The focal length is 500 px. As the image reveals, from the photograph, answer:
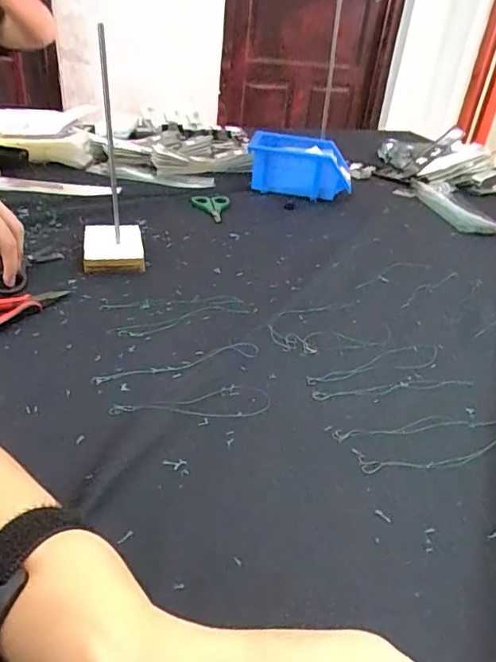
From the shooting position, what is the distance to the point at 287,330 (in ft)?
1.709

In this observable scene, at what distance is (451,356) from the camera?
0.517 metres

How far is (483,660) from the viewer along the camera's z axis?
26.6 cm

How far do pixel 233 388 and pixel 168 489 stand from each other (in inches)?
4.64

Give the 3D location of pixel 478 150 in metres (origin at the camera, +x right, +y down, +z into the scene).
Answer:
(0.472, -0.370, 1.035)

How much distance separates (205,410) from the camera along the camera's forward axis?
0.408 meters

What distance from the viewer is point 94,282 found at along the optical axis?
568mm

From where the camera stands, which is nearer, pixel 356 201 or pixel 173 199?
pixel 173 199

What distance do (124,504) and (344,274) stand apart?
422mm

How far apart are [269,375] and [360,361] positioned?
9.9 cm

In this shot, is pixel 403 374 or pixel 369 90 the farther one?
pixel 369 90

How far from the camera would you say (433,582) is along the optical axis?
0.308 metres

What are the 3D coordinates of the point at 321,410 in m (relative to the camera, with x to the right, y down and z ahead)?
(0.062, 0.067, 0.427)

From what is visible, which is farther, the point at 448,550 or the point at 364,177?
the point at 364,177

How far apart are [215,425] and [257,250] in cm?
33.7

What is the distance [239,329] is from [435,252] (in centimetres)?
37.8

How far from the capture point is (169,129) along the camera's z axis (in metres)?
1.007

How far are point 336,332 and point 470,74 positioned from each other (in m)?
2.311

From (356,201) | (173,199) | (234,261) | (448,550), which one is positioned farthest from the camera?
(356,201)

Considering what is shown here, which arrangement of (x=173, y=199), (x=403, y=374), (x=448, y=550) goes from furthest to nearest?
(x=173, y=199) > (x=403, y=374) > (x=448, y=550)

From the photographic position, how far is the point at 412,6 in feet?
7.086

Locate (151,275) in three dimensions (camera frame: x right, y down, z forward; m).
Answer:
(-0.115, -0.066, 0.600)

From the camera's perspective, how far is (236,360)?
0.463m
